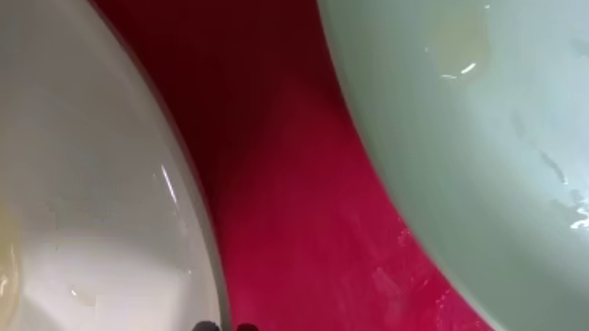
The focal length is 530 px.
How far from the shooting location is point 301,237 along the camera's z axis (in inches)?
4.25

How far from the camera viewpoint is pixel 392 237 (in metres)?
0.105

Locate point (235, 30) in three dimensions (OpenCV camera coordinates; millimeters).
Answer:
(-11, -25, 95)

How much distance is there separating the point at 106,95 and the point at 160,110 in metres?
0.011

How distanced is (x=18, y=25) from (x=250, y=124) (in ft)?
0.167

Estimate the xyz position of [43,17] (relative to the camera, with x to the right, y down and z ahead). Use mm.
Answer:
(-49, -29, 98)

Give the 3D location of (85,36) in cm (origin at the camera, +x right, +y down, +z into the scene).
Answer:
(-4.0, -2.5, 9.8)

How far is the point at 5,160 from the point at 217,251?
0.052 m

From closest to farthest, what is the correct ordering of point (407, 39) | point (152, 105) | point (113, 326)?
point (407, 39) < point (152, 105) < point (113, 326)

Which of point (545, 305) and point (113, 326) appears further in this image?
point (113, 326)

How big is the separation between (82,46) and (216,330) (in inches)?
2.32

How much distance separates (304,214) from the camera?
10.6 cm

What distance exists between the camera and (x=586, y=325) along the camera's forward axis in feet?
0.302

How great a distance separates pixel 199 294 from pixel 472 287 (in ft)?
0.188

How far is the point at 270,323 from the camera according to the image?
11.7cm

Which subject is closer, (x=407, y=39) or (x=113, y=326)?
(x=407, y=39)

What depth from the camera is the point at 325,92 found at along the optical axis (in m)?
0.097

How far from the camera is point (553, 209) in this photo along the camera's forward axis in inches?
3.65

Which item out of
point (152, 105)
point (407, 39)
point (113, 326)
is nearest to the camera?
point (407, 39)

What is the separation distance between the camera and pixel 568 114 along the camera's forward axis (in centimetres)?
8.8

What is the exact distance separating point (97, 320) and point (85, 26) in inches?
2.72

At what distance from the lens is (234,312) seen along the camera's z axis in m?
0.117

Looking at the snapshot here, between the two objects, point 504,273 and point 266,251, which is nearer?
point 504,273
